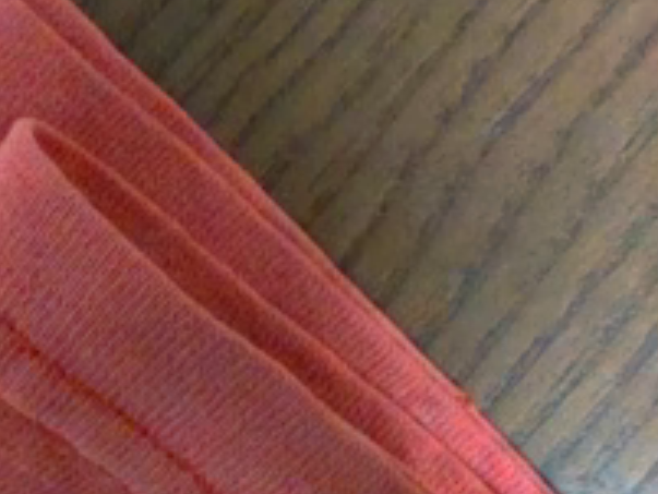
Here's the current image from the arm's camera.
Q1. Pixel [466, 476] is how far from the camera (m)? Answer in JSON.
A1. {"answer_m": 0.107}

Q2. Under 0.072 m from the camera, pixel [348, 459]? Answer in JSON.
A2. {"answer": false}

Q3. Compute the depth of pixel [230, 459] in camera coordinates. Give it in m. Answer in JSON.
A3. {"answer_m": 0.100}

